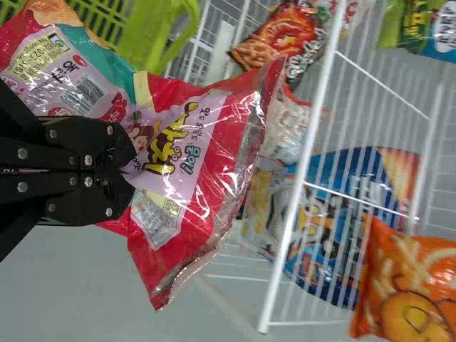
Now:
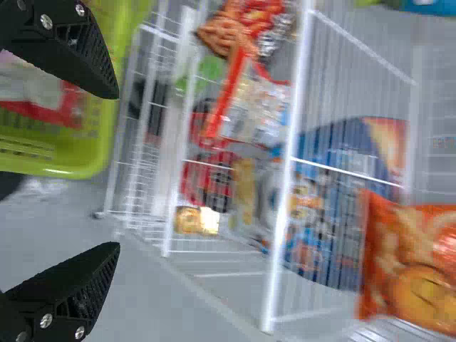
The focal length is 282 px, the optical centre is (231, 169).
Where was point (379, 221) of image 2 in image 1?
[380, 247]
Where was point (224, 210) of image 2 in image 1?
[239, 217]
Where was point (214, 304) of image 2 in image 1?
[219, 302]
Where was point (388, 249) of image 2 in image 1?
[385, 274]
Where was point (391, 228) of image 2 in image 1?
[390, 255]
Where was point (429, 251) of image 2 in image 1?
[422, 281]
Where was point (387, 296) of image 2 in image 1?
[378, 317]
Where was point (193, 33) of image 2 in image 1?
[227, 52]
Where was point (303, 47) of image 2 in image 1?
[324, 83]
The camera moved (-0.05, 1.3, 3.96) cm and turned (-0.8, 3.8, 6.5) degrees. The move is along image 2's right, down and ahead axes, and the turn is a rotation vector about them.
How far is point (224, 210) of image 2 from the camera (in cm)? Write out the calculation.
Same point in image 1: (239, 217)
Lens distortion: small
Corrected for the turn = (239, 217) rotated by (0.8, -3.8, -6.5) degrees = (225, 213)
Shift in y = 213 - 210 = 3 px, too small to triangulate
Depth by eye ≈ 57.4 cm
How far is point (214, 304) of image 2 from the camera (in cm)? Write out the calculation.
Same point in image 1: (219, 302)
Lens distortion: small
Corrected for the turn = (219, 302) rotated by (0.8, -3.8, -6.5) degrees = (215, 299)
Shift in y = 299 - 304 = -5 px, too small to triangulate
Depth by eye ≈ 33.1 cm
